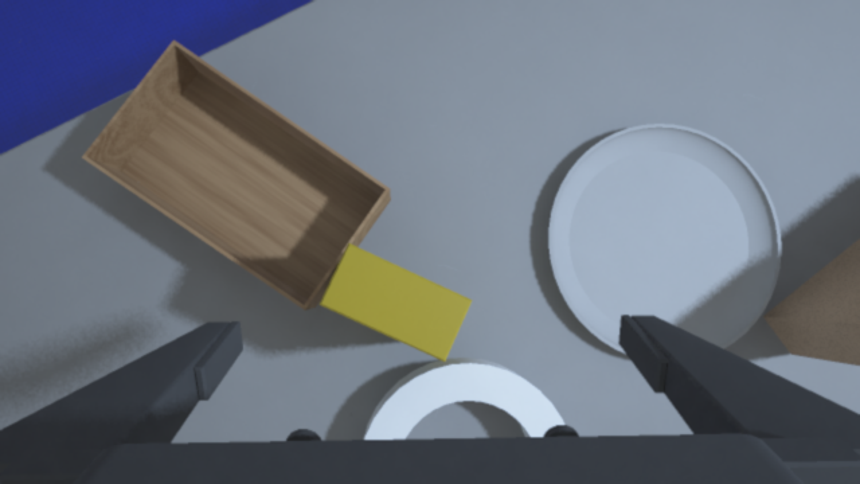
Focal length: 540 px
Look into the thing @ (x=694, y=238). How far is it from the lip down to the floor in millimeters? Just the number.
8
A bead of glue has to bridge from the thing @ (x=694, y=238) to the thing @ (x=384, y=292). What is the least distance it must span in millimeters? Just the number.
60
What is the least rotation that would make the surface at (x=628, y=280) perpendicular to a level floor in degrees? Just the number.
90
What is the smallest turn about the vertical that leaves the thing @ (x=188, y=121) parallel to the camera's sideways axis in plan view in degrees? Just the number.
34
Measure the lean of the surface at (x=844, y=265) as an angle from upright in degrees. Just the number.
0
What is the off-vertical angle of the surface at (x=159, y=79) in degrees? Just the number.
0
